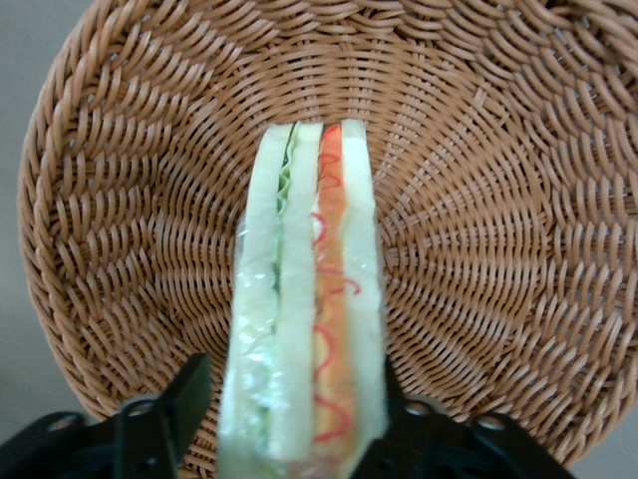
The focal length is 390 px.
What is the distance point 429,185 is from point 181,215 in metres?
0.13

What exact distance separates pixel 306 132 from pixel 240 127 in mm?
40

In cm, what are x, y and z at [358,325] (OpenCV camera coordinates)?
(1.2, 2.6, 12.6)

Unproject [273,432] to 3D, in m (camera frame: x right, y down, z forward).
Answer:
(-0.014, 0.056, 0.115)

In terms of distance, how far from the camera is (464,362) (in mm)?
222

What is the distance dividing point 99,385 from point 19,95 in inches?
6.42

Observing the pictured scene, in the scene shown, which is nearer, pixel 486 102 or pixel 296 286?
pixel 296 286

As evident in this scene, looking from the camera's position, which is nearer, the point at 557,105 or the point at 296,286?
the point at 296,286

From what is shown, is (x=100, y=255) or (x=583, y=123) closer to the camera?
(x=583, y=123)

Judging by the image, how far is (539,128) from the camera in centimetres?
18.7

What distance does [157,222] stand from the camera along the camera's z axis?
8.43 inches

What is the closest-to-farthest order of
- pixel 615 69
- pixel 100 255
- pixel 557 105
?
pixel 615 69 < pixel 557 105 < pixel 100 255

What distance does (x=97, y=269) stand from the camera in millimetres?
195

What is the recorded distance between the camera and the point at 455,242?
20.6 centimetres

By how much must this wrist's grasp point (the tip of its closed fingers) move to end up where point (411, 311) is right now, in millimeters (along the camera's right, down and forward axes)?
(63, -15, 54)

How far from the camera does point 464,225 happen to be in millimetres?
206

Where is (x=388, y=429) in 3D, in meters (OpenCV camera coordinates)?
(0.018, 0.050, 0.104)

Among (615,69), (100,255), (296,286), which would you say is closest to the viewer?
(296,286)

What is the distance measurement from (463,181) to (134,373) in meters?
0.20

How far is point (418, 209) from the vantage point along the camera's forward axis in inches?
8.04

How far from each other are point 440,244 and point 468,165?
0.04m

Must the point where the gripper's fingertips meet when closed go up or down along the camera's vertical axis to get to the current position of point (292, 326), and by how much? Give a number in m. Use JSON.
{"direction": "up", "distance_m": 0.026}

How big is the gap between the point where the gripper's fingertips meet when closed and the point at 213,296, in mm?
77

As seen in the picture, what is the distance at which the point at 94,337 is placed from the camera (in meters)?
0.19

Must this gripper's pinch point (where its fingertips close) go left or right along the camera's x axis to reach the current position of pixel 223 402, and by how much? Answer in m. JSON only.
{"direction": "left", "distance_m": 0.020}

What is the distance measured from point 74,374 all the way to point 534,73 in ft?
0.85

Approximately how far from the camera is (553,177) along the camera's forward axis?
19.5 centimetres
